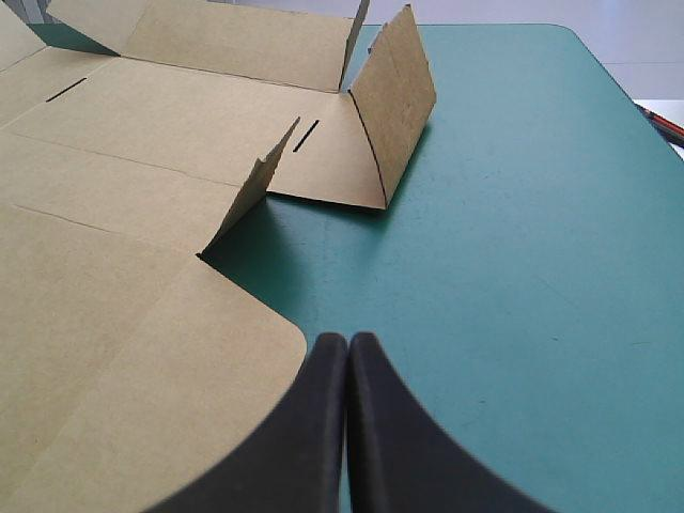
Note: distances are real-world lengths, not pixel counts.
d(point column 270, row 320, point column 658, row 351): 24 centimetres
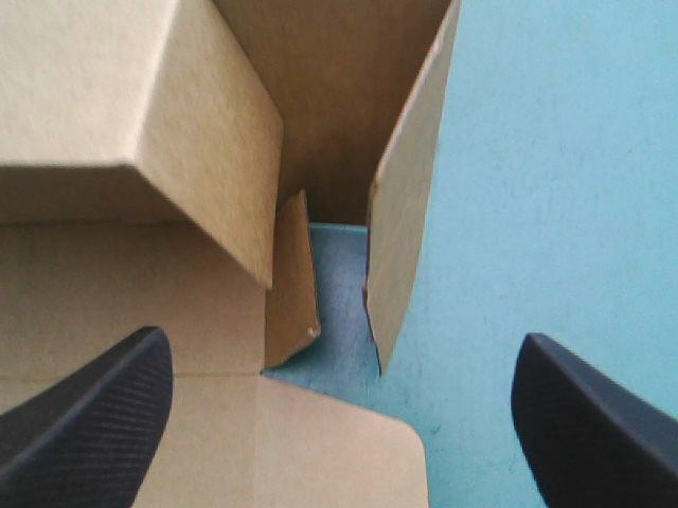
d(point column 335, row 233, point column 519, row 268): 12 centimetres
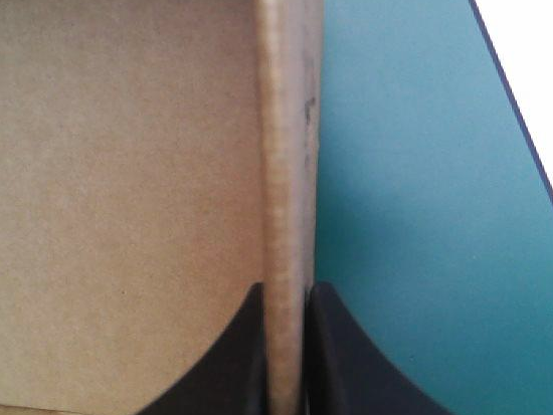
d(point column 348, row 261, point column 21, row 246): 14 centimetres
